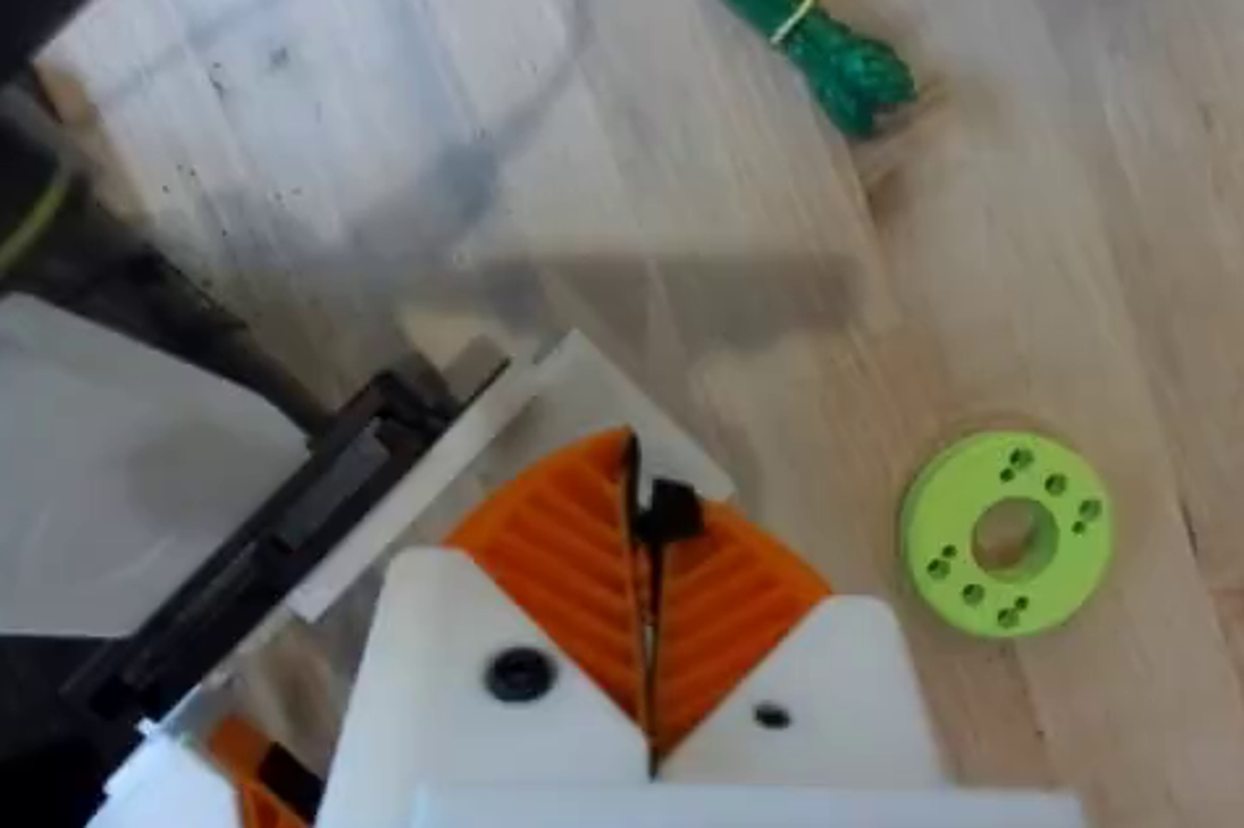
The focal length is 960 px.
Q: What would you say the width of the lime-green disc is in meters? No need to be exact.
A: ~0.09 m
